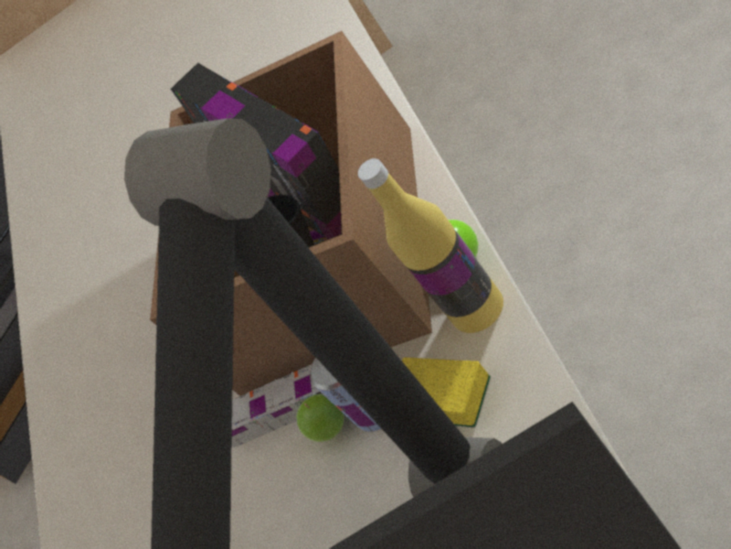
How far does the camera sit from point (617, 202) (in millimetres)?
2236

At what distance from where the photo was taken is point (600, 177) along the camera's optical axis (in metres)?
2.296

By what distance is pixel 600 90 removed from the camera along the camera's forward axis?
2437 mm

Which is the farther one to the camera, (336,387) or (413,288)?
(413,288)

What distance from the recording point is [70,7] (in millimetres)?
2554

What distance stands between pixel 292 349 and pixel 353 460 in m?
0.175

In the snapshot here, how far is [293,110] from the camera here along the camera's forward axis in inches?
65.59

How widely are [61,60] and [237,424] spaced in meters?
1.254

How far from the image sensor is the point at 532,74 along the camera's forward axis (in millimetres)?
2574

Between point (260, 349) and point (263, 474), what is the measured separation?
16.7 cm

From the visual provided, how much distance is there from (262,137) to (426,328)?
329 millimetres

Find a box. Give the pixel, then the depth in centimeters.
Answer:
[283,141], 139.4 centimeters

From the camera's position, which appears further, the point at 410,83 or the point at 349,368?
the point at 410,83

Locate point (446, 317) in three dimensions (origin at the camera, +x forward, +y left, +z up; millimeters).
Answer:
(1472, -108, -57)

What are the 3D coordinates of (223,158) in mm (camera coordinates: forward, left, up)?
(834, 108, 88)

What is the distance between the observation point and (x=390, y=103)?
1.670 meters

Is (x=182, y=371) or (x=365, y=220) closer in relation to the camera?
(x=182, y=371)

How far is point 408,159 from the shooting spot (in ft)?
5.430
